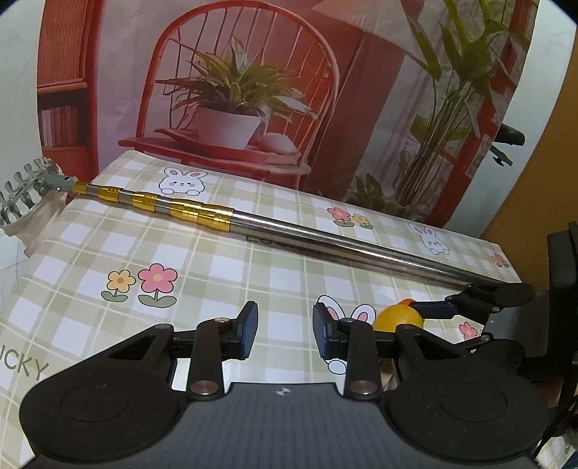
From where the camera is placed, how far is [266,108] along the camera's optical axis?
50.7 centimetres

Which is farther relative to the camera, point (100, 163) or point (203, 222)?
point (100, 163)

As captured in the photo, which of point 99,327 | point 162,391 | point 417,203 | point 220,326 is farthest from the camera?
point 417,203

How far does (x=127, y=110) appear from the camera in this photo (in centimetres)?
45.8

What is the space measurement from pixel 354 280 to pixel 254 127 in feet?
1.291

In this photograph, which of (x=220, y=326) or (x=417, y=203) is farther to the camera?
(x=417, y=203)

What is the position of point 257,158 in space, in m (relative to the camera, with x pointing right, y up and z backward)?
(-0.059, 0.189, -0.585)

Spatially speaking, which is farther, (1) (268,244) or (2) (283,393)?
(1) (268,244)

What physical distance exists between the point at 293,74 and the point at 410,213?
497 mm

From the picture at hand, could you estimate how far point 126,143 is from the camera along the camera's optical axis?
20.08 inches

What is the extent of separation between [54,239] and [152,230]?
0.131 metres

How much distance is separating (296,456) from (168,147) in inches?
24.39

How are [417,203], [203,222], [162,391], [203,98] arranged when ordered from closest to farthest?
[162,391] → [203,222] → [203,98] → [417,203]

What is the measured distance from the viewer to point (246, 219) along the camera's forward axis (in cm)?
31.2

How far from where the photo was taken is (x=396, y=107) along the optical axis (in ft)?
1.680

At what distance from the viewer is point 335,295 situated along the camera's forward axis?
0.293m

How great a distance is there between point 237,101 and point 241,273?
0.386m

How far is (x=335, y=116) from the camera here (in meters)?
0.529

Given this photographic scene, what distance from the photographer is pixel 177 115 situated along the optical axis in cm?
49.2

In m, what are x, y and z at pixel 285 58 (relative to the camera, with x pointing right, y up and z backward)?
(0.004, 0.359, -0.434)

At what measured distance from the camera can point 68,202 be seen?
0.996ft

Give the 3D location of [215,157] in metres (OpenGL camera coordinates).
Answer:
(-0.154, 0.191, -0.571)

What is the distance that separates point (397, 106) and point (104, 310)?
0.642 meters
